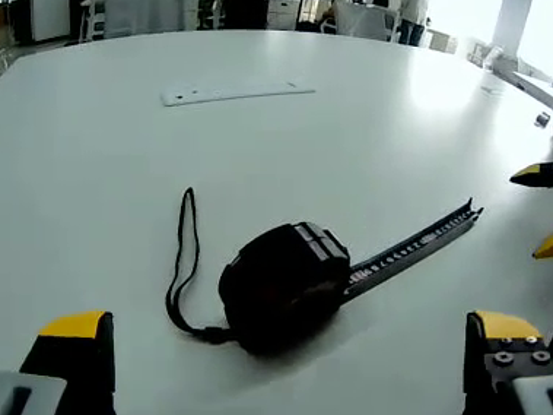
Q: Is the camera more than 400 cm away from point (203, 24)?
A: no
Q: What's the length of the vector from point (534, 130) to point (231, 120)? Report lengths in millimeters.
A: 964 mm
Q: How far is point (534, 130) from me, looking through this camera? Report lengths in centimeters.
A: 72.6 cm
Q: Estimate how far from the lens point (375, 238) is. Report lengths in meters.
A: 0.300 m
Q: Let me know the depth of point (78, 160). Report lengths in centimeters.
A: 33.1 cm
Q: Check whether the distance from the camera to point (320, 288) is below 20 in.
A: yes
